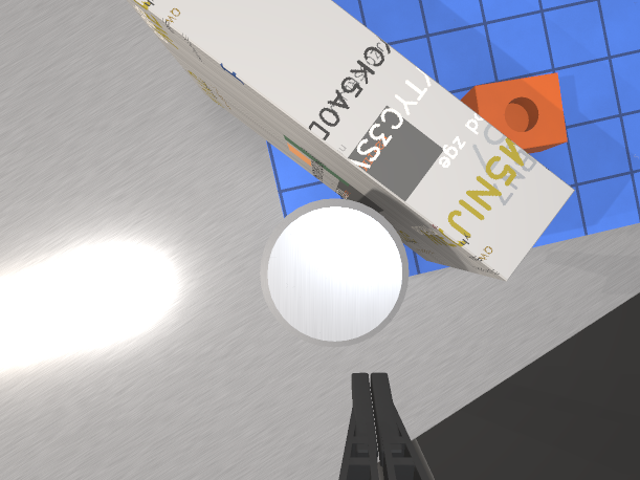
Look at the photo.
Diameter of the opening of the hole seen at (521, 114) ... 26 millimeters
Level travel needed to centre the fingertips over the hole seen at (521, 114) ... 192 millimeters
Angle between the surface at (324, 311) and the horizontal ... 0 deg
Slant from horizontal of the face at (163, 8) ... 0 deg
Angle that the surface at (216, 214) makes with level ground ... 0 deg
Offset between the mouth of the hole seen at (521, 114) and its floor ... 11 millimeters
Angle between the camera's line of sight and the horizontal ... 89 deg
